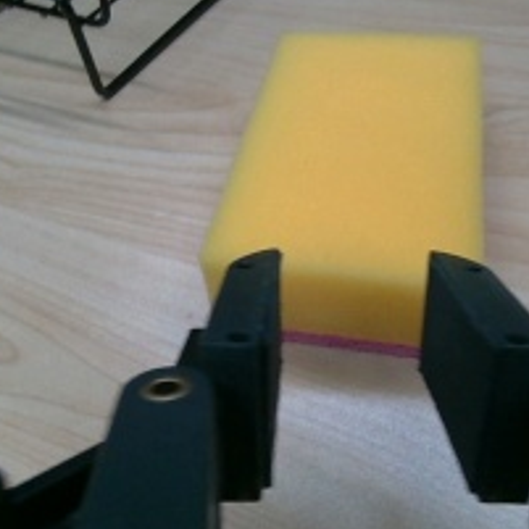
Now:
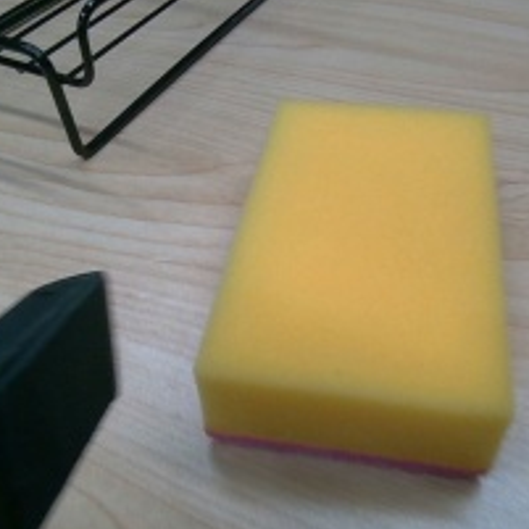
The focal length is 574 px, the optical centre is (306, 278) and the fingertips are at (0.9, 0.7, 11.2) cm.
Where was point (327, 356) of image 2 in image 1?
[315, 244]
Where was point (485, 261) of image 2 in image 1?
[466, 164]
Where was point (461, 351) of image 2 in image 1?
[439, 238]
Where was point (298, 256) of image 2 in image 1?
[293, 163]
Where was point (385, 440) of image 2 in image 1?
[372, 323]
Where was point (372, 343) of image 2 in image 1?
[356, 233]
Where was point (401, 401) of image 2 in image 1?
[381, 280]
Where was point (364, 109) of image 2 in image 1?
[360, 35]
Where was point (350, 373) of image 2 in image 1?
[335, 257]
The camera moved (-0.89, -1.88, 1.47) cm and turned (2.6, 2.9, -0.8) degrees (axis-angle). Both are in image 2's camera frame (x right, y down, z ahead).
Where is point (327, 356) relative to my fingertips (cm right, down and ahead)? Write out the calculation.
Same point in image 1: (315, 244)
Lens distortion: small
Without the rotation = (315, 244) rotated by (-2.6, -2.9, 0.8) degrees = (286, 270)
Parallax in y = 270 - 356 = -86 px
Pixels from centre = 270 - 278 = -8 px
Depth = (focal length * move down - pixels from centre * move ahead) / parallax = (574 * (-1.88) - (-8) * 1.47) / (-86) = (-1079.12 - (-11.76)) / (-86) = -1067.36 / (-86) = 12.4 cm
Right of the camera = (x - centre x) * depth / focal length = (327 - 306) * 12.4 / 574 = 0.5 cm
Down from the camera = (y - centre y) * depth / focal length = (356 - 278) * 12.4 / 574 = 1.7 cm
Offset = (right, down, depth) - fingertips = (0.5, 1.7, 12.4) - (0.9, 0.7, 11.2) = (-0.4, 1.0, 1.2) cm
Would the fingertips close on that exact spot? maybe
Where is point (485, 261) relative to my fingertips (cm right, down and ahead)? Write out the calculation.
Same point in image 1: (466, 164)
Lens distortion: small
Without the rotation = (466, 164) rotated by (-2.6, -2.9, 0.8) degrees = (435, 194)
Parallax in y = 194 - 261 = -67 px
Pixels from centre = 194 - 278 = -84 px
Depth = (focal length * move down - pixels from centre * move ahead) / parallax = (574 * (-1.88) - (-84) * 1.47) / (-67) = (-1079.12 - (-123.48)) / (-67) = -955.64 / (-67) = 14.3 cm
Right of the camera = (x - centre x) * depth / focal length = (485 - 306) * 14.3 / 574 = 4.5 cm
Down from the camera = (y - centre y) * depth / focal length = (261 - 278) * 14.3 / 574 = -0.4 cm
Offset = (right, down, depth) - fingertips = (4.5, -0.4, 14.3) - (0.9, 0.7, 11.2) = (3.6, -1.1, 3.1) cm
Would the fingertips close on that exact spot? no
